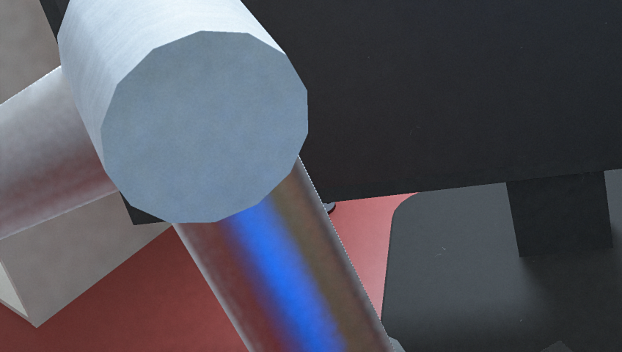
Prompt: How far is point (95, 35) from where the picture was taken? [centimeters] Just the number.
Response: 36.6

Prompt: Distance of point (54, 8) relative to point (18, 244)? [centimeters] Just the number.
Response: 18.8

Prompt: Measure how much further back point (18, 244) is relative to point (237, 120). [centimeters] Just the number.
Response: 40.5

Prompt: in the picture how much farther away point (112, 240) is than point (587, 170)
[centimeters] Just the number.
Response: 15.4

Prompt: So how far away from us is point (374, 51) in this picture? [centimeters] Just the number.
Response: 63.2

